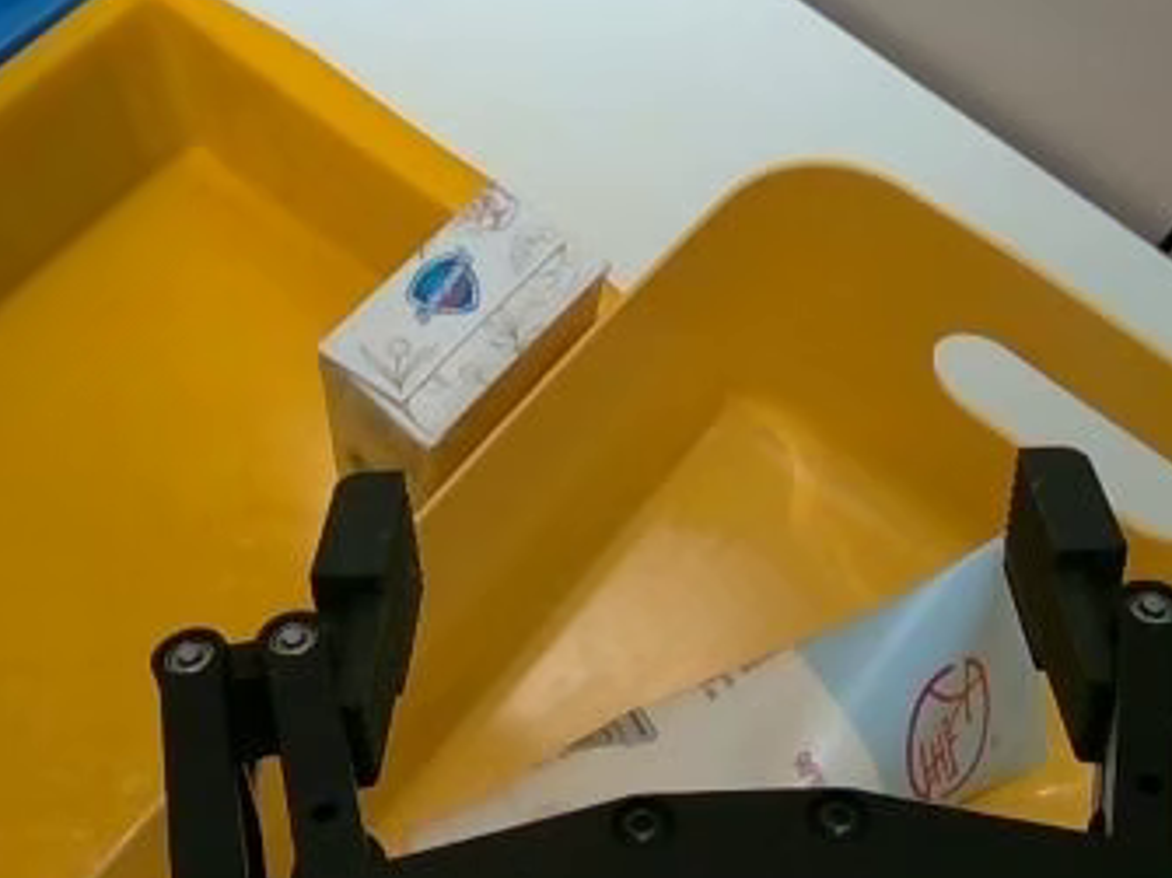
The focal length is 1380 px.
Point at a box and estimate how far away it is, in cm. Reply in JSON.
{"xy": [439, 351], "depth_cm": 29.9}
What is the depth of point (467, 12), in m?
0.468
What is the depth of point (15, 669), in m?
0.356
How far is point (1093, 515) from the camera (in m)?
0.170
